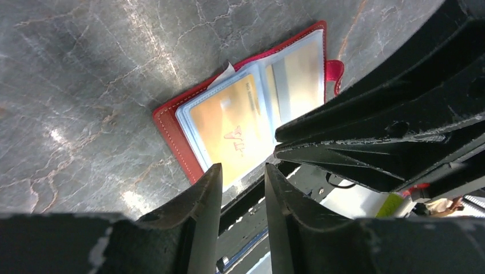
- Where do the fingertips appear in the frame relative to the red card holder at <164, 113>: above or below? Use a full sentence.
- In the frame, the fingertips are below the red card holder at <164, 113>.
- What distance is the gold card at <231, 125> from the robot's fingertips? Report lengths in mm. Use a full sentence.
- The distance separating the gold card at <231, 125> from the fingertips is 50 mm.
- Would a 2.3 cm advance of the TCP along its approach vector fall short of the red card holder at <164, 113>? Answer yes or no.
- Yes.
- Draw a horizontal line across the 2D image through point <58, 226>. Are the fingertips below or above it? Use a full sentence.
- In the 2D image, the fingertips are above point <58, 226>.
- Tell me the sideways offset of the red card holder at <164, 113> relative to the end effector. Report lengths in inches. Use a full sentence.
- For the fingers to line up with the red card holder at <164, 113>, the hand should shift 2.0 in left.
